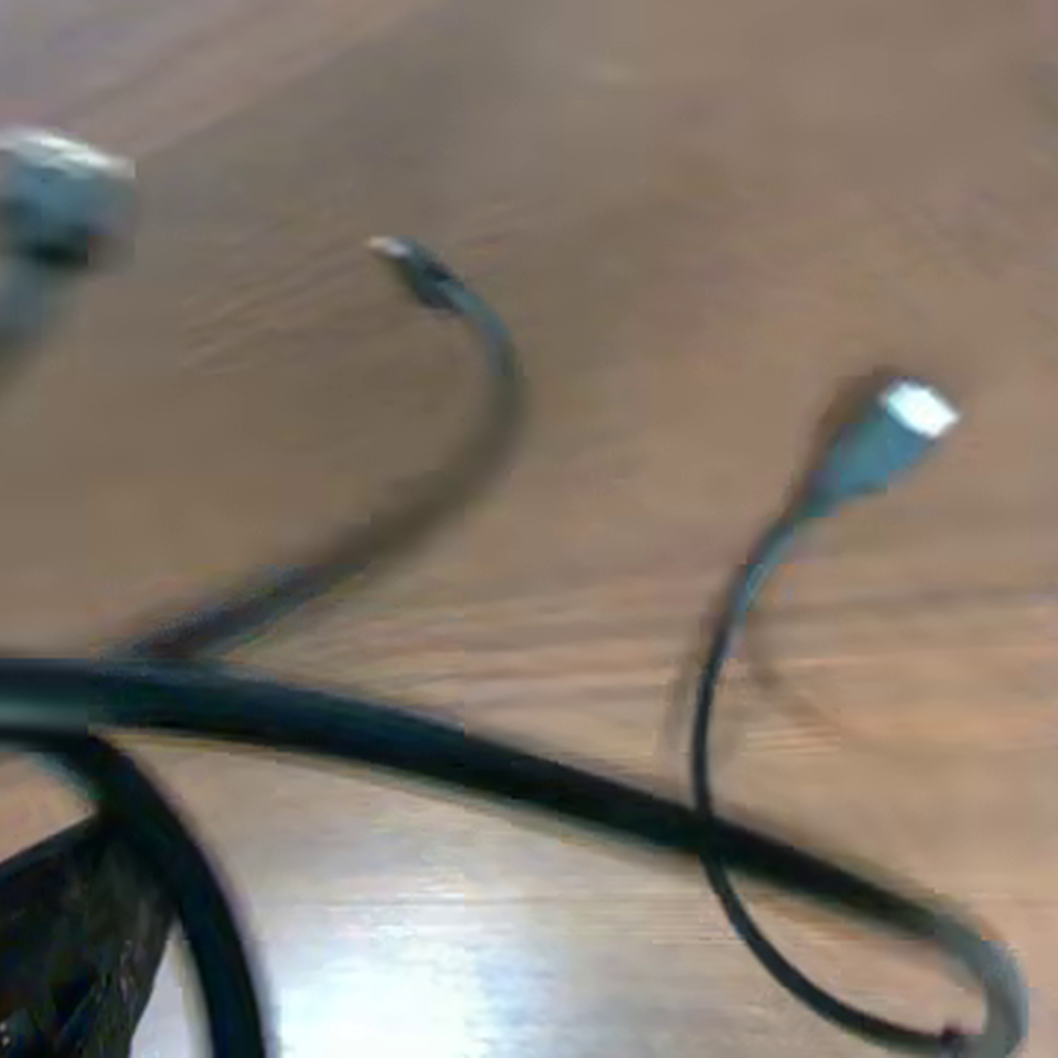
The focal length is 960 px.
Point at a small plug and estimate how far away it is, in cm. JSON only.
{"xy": [883, 439], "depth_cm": 29.5}
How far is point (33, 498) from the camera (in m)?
0.463
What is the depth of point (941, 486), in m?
0.288
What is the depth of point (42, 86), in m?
0.476
